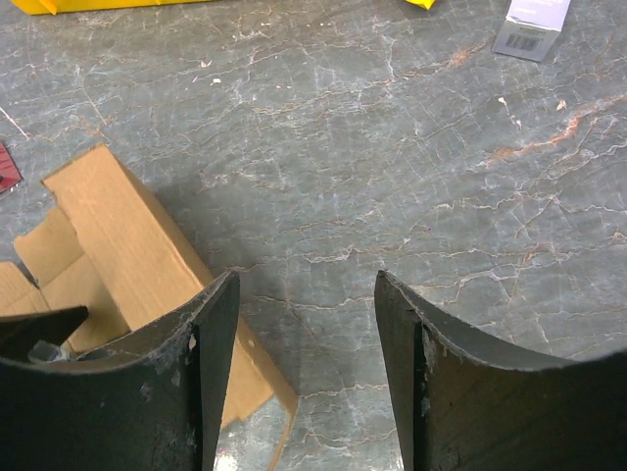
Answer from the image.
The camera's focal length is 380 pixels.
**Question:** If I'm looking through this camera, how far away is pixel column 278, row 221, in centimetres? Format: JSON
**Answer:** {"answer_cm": 33.8}

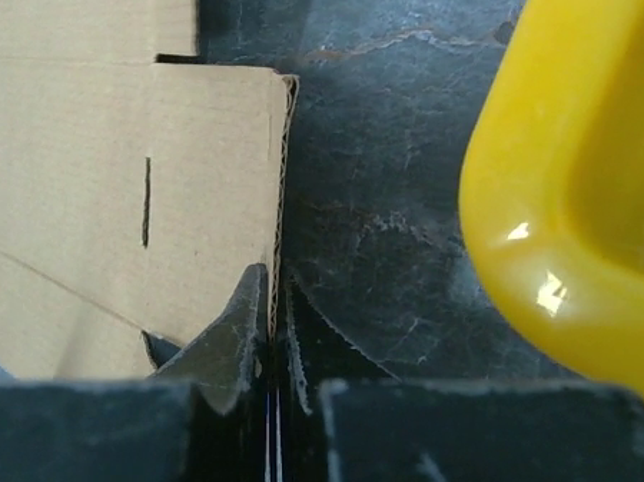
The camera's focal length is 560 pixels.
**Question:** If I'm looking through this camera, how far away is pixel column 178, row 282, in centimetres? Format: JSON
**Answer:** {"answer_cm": 17.7}

